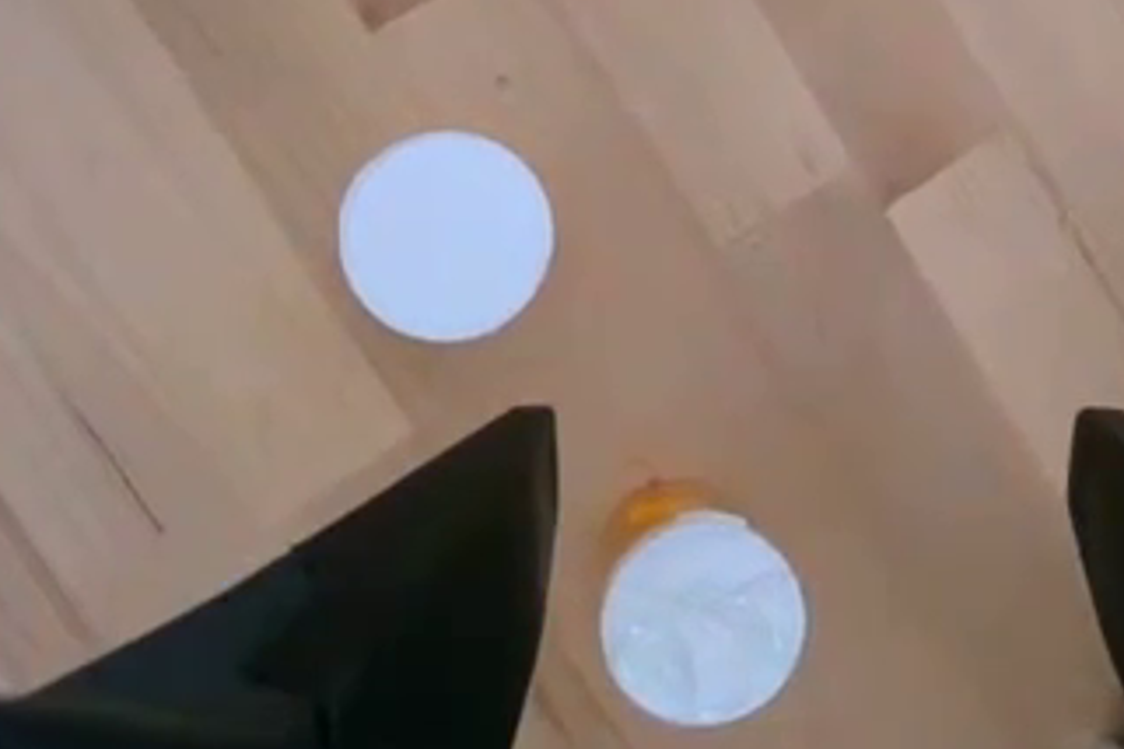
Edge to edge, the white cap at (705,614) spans 4.4 cm.
